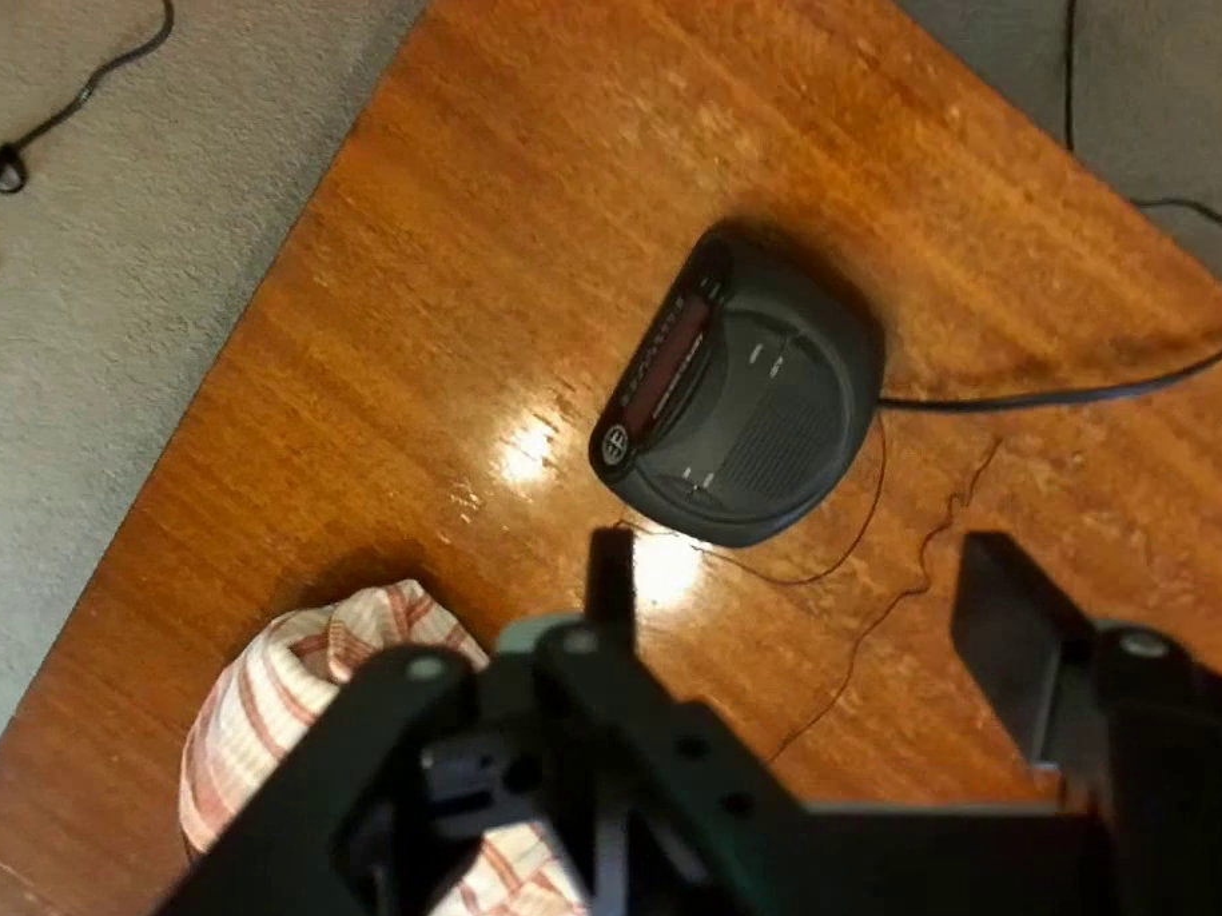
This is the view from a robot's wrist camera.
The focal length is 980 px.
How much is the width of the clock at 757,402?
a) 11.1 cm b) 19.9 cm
a
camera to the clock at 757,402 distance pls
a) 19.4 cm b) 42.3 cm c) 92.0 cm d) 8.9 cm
b
